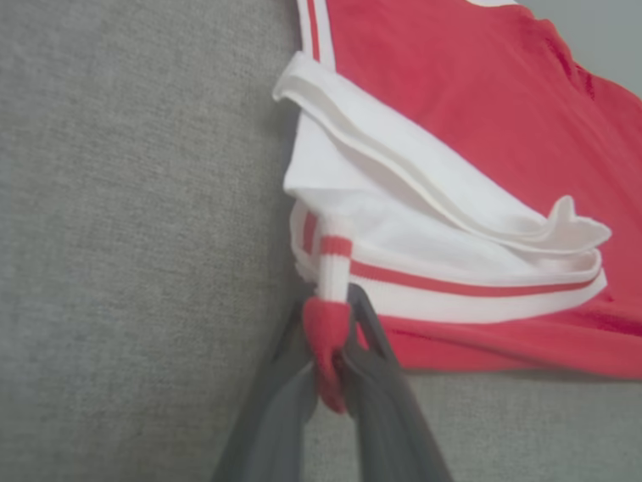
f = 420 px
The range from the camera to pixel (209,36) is 14.6 cm.
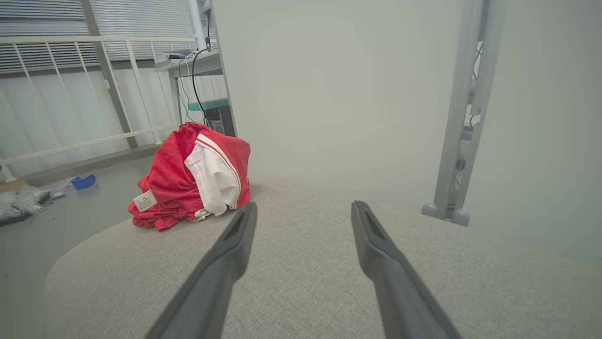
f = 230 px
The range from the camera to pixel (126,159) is 212.7 cm.
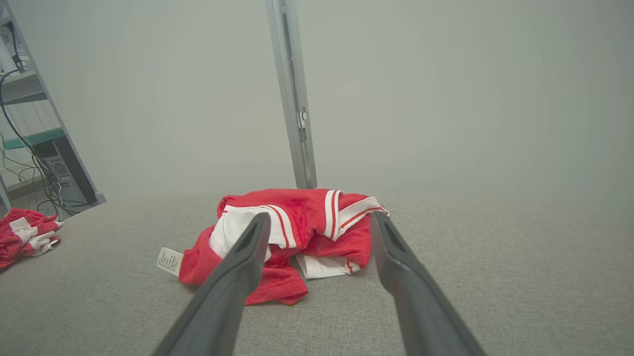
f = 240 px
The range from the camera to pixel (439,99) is 61.7 cm.
